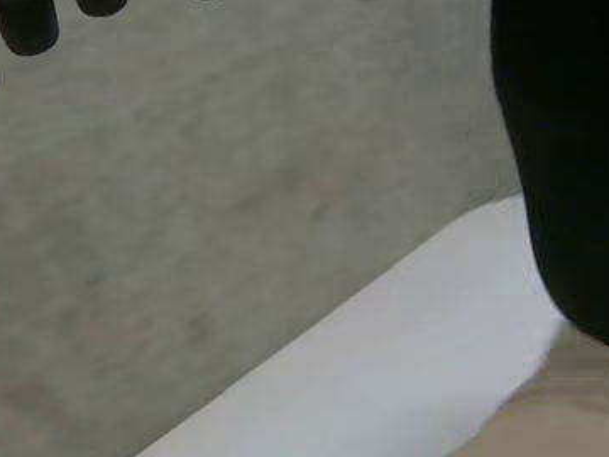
quick q: the spot at pixel (285, 405) under 10 inches from the cam?
A. Yes
B. No
B.
quick q: the spot at pixel (388, 198) under 22 inches from the cam?
A. No
B. Yes
A.
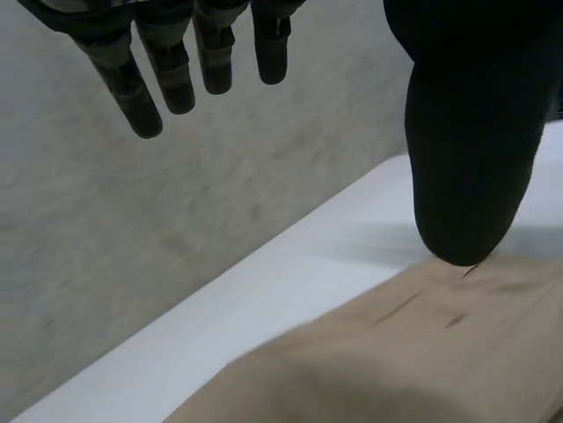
quick q: the spot at pixel (66, 174) under 10 inches from the cam?
A. No
B. Yes
A.
quick q: the spot at pixel (115, 220) under 60 inches from the cam?
A. No
B. Yes
B.
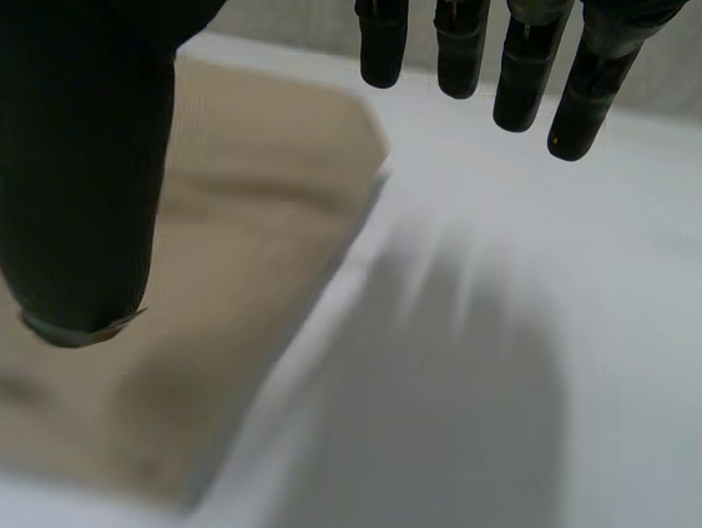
quick q: the spot at pixel (534, 55) under 2.8 inches from the cam?
A. Yes
B. No
B.
quick q: the spot at pixel (316, 225) under 4.8 inches from the cam?
A. Yes
B. No
B.
